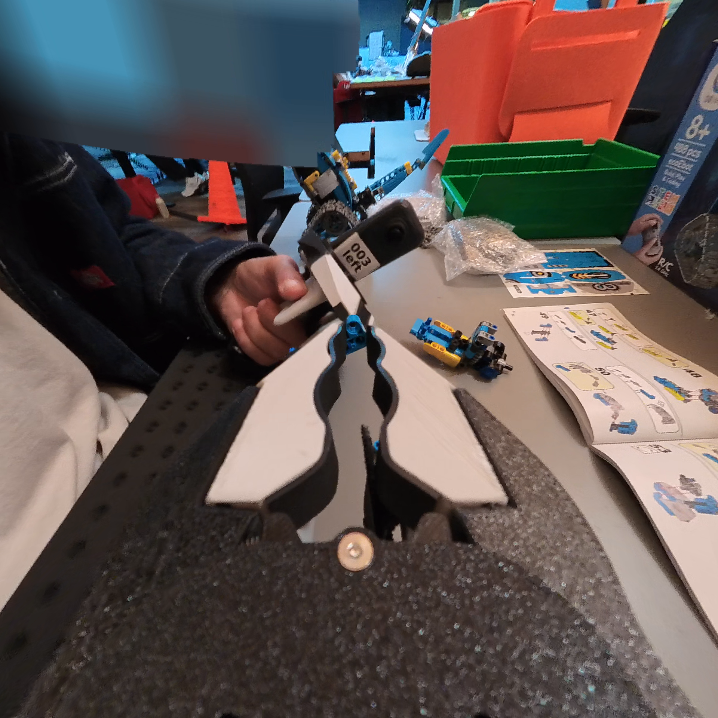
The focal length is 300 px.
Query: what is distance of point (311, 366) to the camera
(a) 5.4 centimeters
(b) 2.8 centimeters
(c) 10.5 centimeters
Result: c
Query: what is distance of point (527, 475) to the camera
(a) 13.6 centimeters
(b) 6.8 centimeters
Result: b
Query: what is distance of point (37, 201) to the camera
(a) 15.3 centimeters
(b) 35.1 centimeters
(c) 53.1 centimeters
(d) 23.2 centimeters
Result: d
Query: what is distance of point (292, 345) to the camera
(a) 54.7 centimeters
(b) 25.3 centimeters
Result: b
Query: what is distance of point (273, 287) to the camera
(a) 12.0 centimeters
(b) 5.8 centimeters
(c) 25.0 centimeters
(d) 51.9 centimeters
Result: c
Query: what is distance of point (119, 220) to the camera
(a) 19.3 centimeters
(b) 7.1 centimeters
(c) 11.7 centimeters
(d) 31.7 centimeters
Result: d
